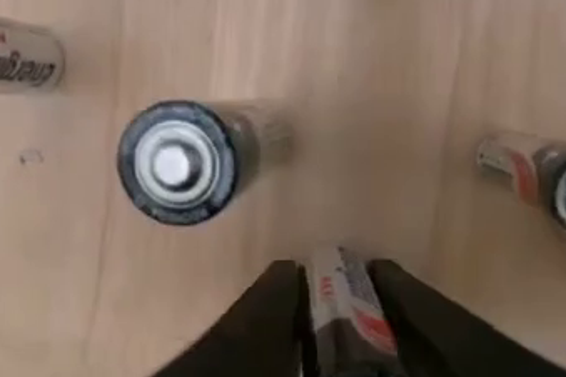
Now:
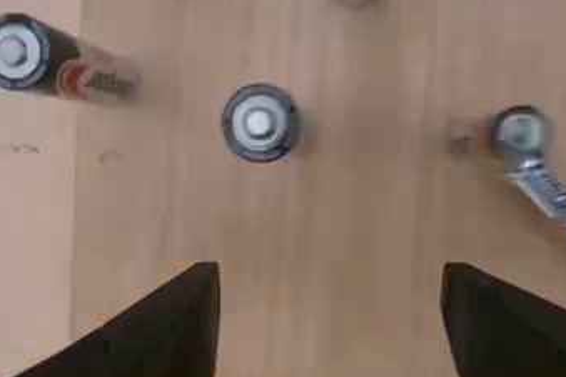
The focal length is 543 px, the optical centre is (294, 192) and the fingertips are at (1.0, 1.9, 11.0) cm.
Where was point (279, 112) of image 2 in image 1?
[205, 149]
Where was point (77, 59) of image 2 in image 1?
out of view
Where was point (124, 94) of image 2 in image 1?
[41, 79]
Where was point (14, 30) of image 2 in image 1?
out of view
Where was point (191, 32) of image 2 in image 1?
out of view
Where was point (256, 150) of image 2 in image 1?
[171, 208]
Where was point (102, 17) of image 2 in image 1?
out of view
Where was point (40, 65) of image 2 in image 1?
out of view
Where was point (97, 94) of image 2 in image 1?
out of view
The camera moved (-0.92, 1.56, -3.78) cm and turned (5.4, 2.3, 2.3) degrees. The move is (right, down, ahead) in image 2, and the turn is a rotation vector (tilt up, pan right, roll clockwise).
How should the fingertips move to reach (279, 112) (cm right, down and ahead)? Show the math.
Same point in image 1: (205, 149)
Lens distortion: small
Corrected for the turn = (205, 149) rotated by (-5.4, -2.3, -2.3) degrees = (182, 204)
Parallax in x = 182 - 279 = -97 px
Pixels from centre = 182 - 294 = -112 px
Depth = (focal length * move right - pixels from centre * move ahead) / parallax = (543 * (-0.92) - (-112) * (-3.78)) / (-97) = (-499.56 - 423.36) / (-97) = -922.92 / (-97) = 9.5 cm
Right of the camera = (x - centre x) * depth / focal length = (279 - 294) * 9.5 / 543 = -0.3 cm
Down from the camera = (y - centre y) * depth / focal length = (112 - 192) * 9.5 / 543 = -1.4 cm
From the fingertips = (right, down, depth) - fingertips = (-0.3, -1.4, 9.5) - (1.0, 1.9, 11.0) = (-1.3, -3.3, -1.5) cm
Between the fingers? no
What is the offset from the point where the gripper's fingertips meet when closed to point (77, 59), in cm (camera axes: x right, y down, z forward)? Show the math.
Same point in image 1: out of view, so can't triangulate
Estimated depth ~ 10.9 cm
Right of the camera = (x - centre x) * depth / focal length = (77 - 294) * 10.9 / 543 = -4.4 cm
Down from the camera = (y - centre y) * depth / focal length = (59 - 192) * 10.9 / 543 = -2.7 cm
From the fingertips = (right, down, depth) - fingertips = (-4.4, -2.7, 10.9) - (1.0, 1.9, 11.0) = (-5.4, -4.6, -0.1) cm
Between the fingers? no
